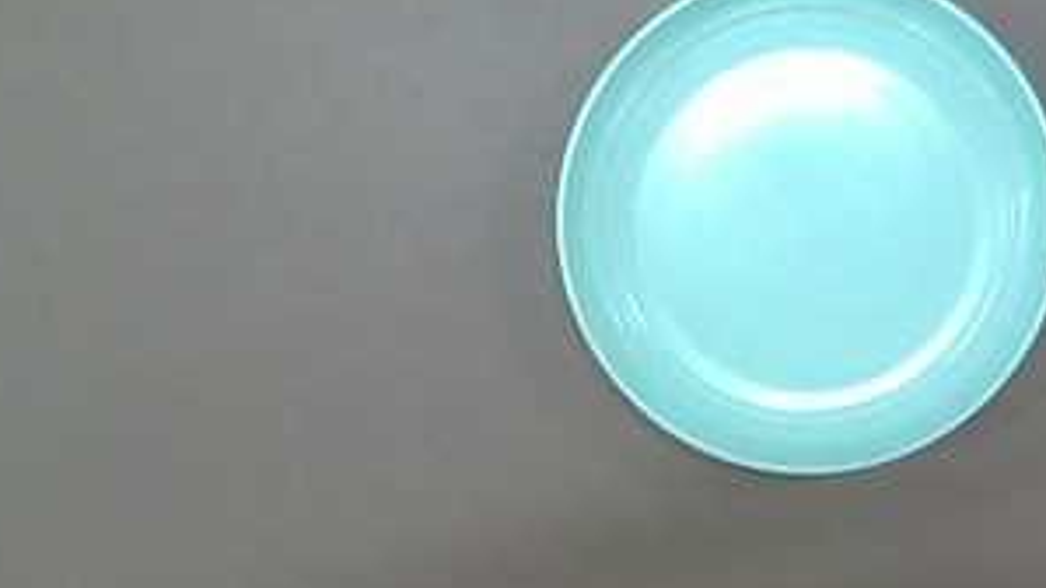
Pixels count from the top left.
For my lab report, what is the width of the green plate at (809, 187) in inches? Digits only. 8
